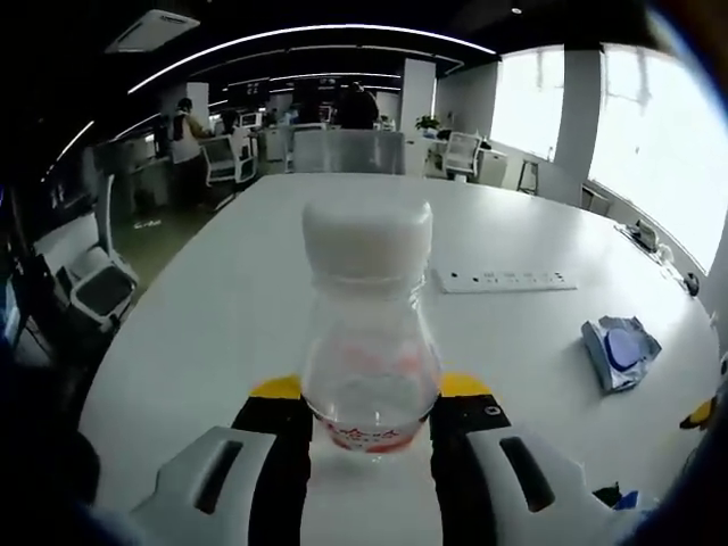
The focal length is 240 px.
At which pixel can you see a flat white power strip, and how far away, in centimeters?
(504, 279), 33.1 centimeters

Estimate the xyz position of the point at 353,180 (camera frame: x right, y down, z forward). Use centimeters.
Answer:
(-5.5, -27.7, 70.9)

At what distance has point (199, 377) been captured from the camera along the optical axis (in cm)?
17.5

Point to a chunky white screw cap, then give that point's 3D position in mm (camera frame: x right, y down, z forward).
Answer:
(366, 237), at (-1, -7, 52)

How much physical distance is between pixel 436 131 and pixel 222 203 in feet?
9.690

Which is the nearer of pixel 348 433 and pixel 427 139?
pixel 348 433

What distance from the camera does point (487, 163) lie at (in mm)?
2678

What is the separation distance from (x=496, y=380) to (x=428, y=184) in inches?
25.87

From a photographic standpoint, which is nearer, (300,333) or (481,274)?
(300,333)

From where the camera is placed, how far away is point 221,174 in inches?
83.85

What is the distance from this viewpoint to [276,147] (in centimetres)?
362.4

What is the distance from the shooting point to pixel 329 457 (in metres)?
0.138

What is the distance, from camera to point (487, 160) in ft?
8.732

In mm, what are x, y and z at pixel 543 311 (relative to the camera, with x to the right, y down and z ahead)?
(245, 59, 275)

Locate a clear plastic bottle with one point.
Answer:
[370, 341]

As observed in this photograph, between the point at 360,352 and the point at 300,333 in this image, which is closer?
the point at 360,352

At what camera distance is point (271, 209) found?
0.501m

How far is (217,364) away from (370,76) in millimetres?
6051

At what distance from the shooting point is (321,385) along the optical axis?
0.235 feet

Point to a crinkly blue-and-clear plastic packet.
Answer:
(619, 352)

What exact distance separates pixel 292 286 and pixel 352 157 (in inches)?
27.35
